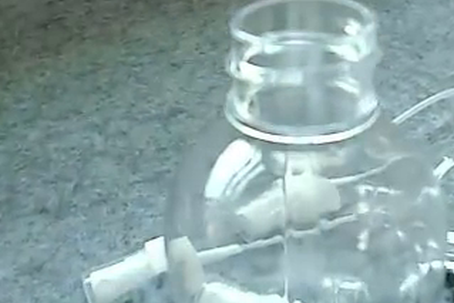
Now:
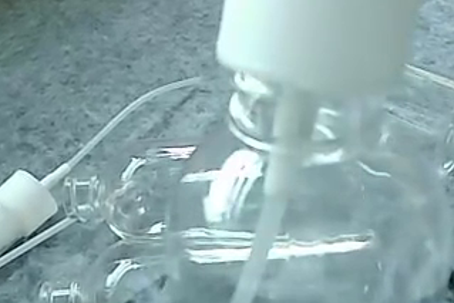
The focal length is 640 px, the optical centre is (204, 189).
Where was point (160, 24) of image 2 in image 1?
out of view
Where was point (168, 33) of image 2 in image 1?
out of view
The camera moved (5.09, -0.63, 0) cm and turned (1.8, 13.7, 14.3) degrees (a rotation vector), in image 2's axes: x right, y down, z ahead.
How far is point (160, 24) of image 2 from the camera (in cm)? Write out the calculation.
In image 1: out of view, so can't triangulate
Depth by eye ≈ 36.7 cm
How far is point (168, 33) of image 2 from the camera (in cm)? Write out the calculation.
In image 1: out of view, so can't triangulate
Depth by eye ≈ 36.0 cm
